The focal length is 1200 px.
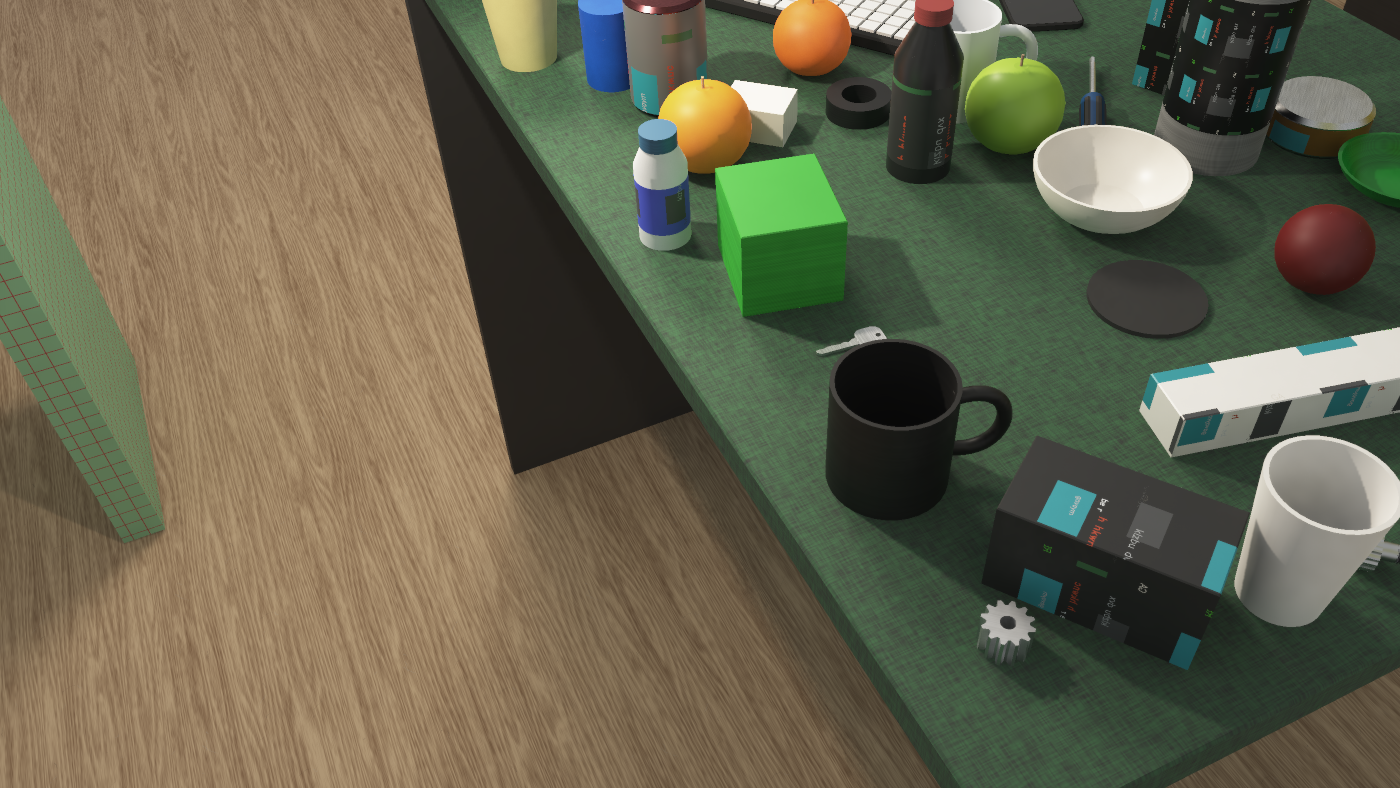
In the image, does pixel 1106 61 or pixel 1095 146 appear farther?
pixel 1106 61

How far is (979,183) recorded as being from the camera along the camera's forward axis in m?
1.02

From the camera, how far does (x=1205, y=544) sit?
65.4cm

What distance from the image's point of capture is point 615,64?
1134 mm

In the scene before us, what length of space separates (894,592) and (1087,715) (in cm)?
12.9

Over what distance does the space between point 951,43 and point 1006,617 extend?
19.05 inches

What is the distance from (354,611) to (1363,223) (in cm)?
146.5

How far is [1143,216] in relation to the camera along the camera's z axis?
3.013 feet

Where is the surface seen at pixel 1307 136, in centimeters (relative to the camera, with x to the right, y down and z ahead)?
(51.5, -21.8, 101.5)

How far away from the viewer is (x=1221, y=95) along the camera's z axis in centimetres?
96.6

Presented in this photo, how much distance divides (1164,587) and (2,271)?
4.942 ft

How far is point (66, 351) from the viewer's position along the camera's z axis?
168.4 cm

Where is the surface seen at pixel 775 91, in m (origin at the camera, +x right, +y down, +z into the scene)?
(0.068, -0.272, 1.079)

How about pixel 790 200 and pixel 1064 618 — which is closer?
pixel 1064 618

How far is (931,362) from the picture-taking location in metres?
0.76

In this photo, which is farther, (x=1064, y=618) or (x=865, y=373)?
(x=865, y=373)

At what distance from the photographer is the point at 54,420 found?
1740 millimetres
